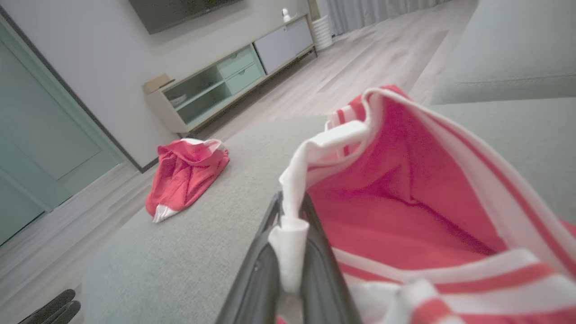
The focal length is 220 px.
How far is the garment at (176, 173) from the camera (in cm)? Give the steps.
Real size: about 13.6 cm
Endpoints: (151, 189), (223, 146)
Size in pixels = sqrt((223 - 151)^2 + (189 - 146)^2) = 84 px
Distance from the camera = focal length * real size / size in pixels = 220 * 13.6 / 84 = 35.6 cm
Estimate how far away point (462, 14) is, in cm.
178.7
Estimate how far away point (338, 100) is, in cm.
141.5
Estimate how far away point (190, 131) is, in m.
1.962
